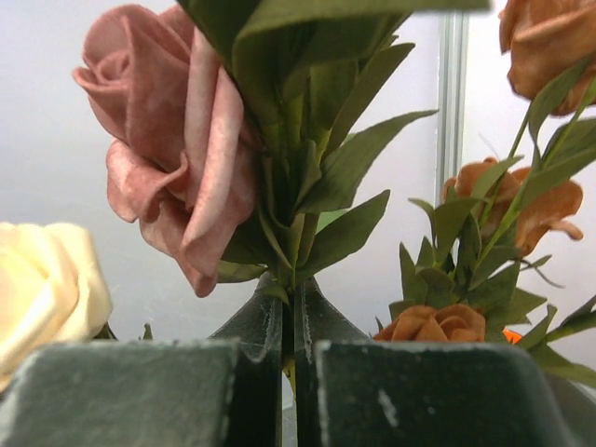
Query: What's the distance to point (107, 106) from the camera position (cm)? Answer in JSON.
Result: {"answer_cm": 8}
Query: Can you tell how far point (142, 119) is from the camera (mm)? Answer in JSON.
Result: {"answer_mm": 77}
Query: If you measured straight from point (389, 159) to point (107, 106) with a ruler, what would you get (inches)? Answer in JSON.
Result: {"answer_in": 22}
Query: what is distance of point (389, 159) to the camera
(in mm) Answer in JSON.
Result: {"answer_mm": 598}
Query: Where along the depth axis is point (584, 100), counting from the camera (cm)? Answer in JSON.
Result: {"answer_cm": 11}
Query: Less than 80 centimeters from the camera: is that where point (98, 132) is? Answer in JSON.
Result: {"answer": true}
